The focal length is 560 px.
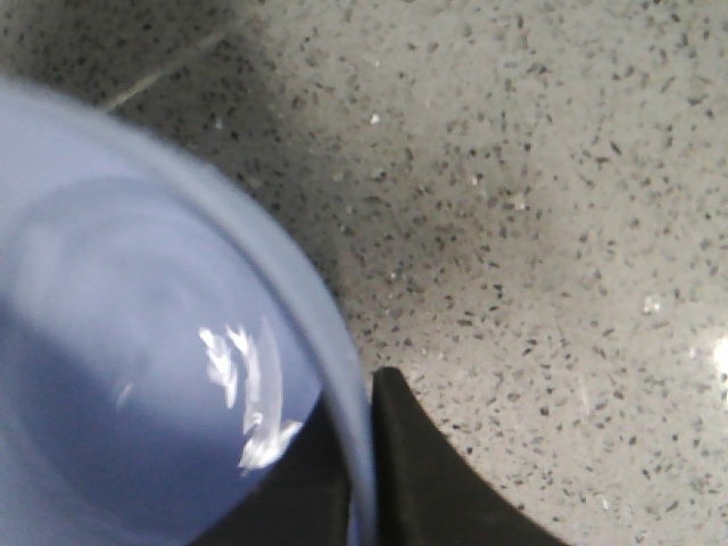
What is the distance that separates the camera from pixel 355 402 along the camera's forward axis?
0.100 meters

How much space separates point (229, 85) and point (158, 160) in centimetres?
2.8

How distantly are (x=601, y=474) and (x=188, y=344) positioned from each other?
0.384 feet

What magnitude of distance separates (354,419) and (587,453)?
0.085m

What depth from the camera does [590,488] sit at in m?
0.150

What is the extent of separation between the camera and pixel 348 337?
0.156 meters

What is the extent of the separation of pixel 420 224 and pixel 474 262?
0.058 ft

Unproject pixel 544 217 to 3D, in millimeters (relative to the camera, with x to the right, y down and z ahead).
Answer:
(45, -11, 144)

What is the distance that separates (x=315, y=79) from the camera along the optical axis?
0.494 feet

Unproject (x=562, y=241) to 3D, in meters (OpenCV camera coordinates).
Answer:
(0.050, -0.005, 0.144)

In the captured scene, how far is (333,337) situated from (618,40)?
102 millimetres

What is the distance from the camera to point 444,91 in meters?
0.145

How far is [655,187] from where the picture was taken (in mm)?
137

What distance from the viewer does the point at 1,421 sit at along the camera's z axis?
0.156m

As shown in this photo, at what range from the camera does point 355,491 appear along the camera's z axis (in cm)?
8.8

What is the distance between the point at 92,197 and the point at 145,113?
29 mm

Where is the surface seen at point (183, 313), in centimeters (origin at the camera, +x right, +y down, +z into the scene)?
(-5.1, 1.5, 15.5)

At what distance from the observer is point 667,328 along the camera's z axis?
0.141m
